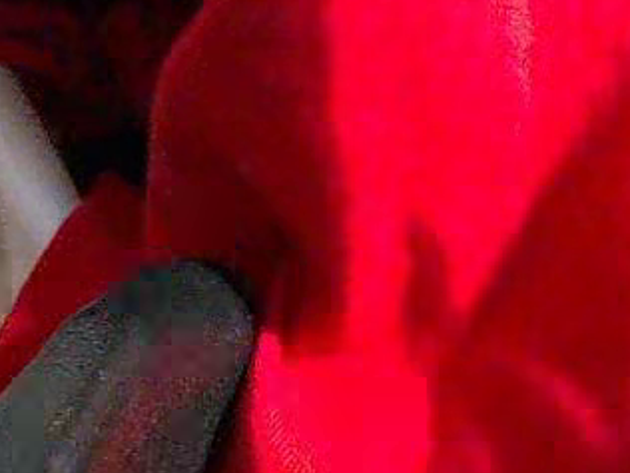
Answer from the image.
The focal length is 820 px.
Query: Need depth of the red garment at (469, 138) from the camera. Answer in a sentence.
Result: Relative to the camera, the red garment at (469, 138) sits at a depth of 8.5 cm.
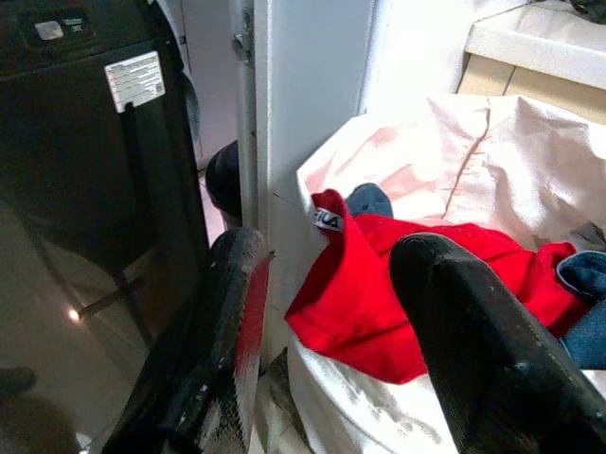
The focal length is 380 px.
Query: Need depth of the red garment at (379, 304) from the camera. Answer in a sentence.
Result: Relative to the camera, the red garment at (379, 304) sits at a depth of 20.6 cm.
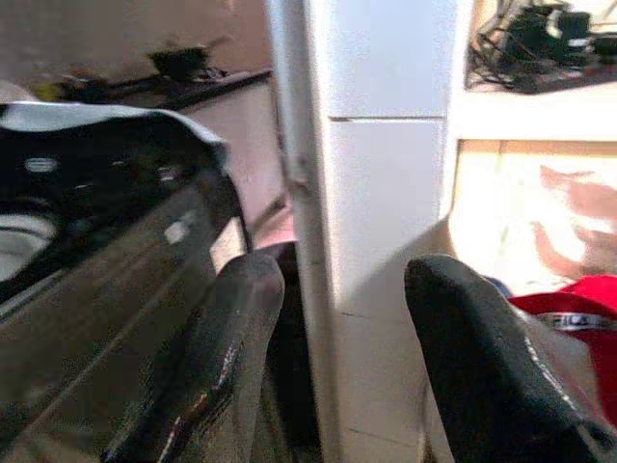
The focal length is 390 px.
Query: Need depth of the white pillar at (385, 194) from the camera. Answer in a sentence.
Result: Relative to the camera, the white pillar at (385, 194) sits at a depth of 45.0 cm.
